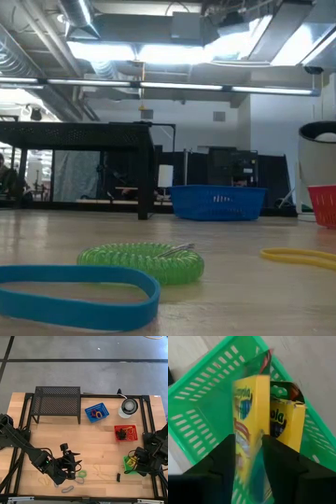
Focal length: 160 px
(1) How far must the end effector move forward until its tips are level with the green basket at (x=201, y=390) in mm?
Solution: 76 millimetres
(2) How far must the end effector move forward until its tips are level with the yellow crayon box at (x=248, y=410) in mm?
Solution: 10 millimetres
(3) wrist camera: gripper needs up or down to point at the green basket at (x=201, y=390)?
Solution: up
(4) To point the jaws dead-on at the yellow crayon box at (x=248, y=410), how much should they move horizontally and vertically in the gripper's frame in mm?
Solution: 2 millimetres to the left / 19 millimetres up
